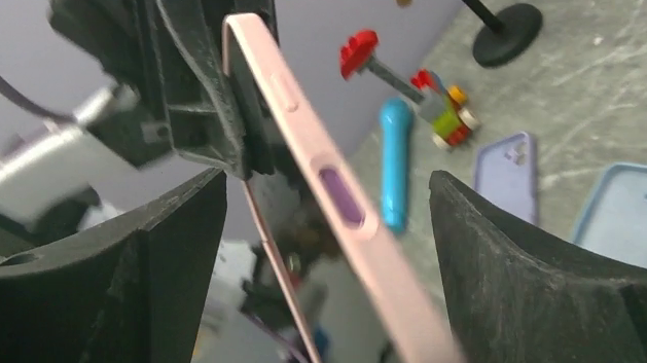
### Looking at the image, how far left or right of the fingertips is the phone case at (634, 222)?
right 248 millimetres

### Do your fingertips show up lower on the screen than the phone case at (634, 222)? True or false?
false

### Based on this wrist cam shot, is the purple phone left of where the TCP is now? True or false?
false

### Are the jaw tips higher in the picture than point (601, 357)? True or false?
true

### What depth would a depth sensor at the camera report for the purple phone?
about 520 millimetres

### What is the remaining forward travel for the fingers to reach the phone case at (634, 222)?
about 93 millimetres

